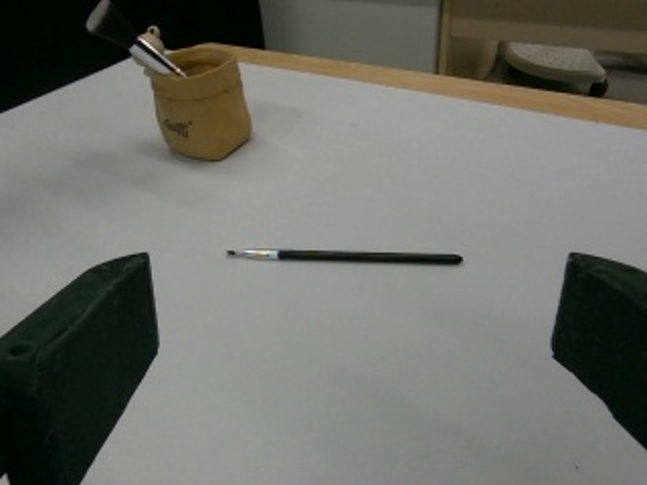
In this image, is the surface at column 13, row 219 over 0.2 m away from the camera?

yes

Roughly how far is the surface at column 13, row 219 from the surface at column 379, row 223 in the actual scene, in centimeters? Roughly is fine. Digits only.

29

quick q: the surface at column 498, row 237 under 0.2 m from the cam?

no

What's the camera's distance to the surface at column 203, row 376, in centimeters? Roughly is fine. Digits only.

23

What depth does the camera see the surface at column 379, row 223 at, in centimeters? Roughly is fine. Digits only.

30

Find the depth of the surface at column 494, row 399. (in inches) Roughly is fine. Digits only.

8

